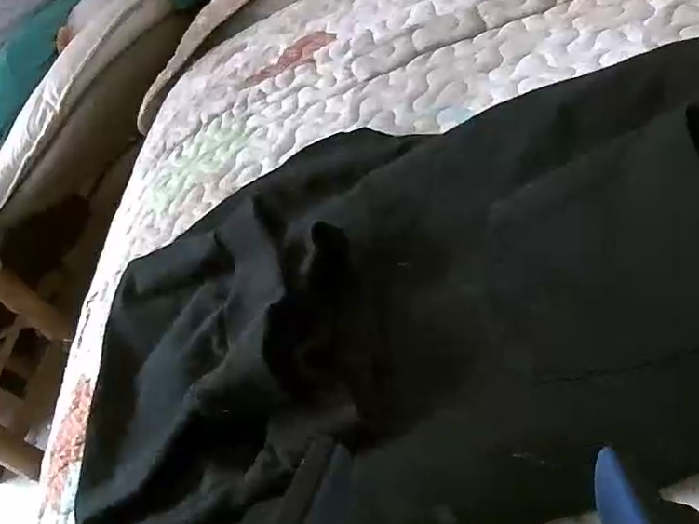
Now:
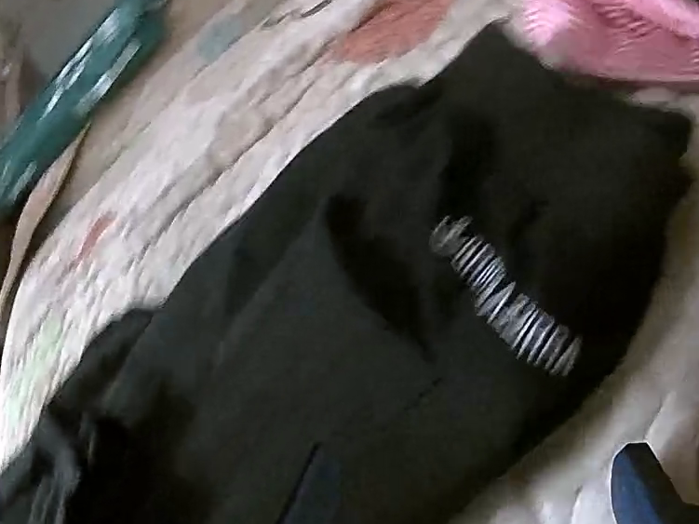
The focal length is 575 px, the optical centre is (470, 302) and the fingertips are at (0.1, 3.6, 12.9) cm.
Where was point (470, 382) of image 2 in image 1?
out of view
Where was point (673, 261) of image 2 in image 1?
out of view
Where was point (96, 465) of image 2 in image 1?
[309, 283]
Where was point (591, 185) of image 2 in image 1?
out of view
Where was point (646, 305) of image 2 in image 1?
out of view
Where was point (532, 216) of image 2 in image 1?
out of view
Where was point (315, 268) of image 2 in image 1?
[665, 166]
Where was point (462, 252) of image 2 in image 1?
out of view
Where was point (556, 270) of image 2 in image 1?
out of view
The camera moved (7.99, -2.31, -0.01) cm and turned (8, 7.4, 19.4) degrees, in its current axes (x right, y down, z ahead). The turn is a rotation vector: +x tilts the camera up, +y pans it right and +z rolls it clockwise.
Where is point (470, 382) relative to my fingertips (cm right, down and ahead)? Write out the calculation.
Same point in image 1: out of view, so can't triangulate
Depth ≈ 15.2 cm
Right of the camera = (x - centre x) × depth / focal length = (470 - 470) × 15.2 / 575 = 0.0 cm
Down from the camera = (y - centre y) × depth / focal length = (382 - 302) × 15.2 / 575 = 2.1 cm
Offset = (right, down, depth) - fingertips = (0.0, 2.1, 15.2) - (0.1, 3.6, 12.9) = (-0.1, -1.5, 2.3) cm
Between the fingers? no
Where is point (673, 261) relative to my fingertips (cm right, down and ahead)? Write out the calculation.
Same point in image 1: out of view, so can't triangulate
Depth ≈ 15.4 cm
Right of the camera ≈ 5.7 cm
Down from the camera ≈ -1.2 cm
Offset = (right, down, depth) - fingertips = (5.7, -1.2, 15.4) - (0.1, 3.6, 12.9) = (5.6, -4.8, 2.5) cm
Between the fingers? no
